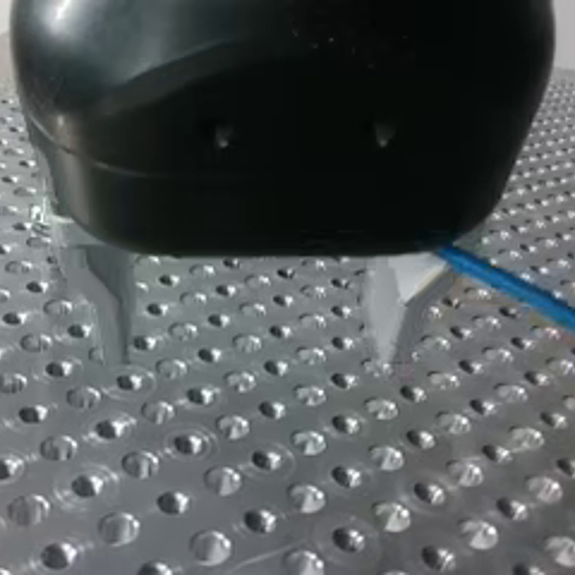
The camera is 12.5 cm above the table.
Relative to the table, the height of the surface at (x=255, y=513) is 0.0 cm.
